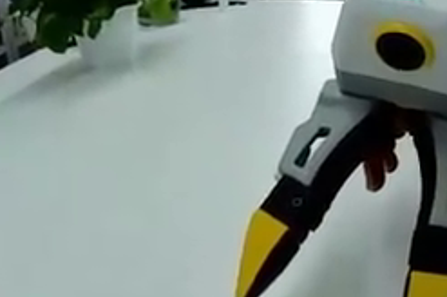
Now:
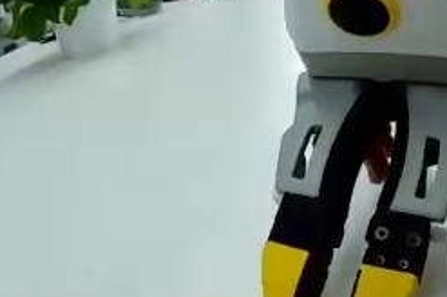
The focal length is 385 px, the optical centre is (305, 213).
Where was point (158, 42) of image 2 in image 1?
[179, 54]
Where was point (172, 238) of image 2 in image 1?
[212, 267]
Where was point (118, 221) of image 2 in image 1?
[161, 249]
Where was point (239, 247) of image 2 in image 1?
hidden
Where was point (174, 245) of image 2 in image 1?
[214, 273]
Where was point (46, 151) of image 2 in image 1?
[82, 172]
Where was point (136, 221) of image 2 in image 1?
[178, 250]
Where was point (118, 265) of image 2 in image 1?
[166, 290]
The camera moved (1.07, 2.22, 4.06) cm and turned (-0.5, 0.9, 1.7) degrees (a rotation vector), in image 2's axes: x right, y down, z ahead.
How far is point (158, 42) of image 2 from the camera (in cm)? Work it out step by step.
Same point in image 1: (179, 54)
Lens distortion: too large to triangulate
Depth by eye ≈ 65.0 cm
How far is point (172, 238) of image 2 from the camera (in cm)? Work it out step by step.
Same point in image 1: (212, 267)
Lens distortion: too large to triangulate
Depth by eye ≈ 21.4 cm
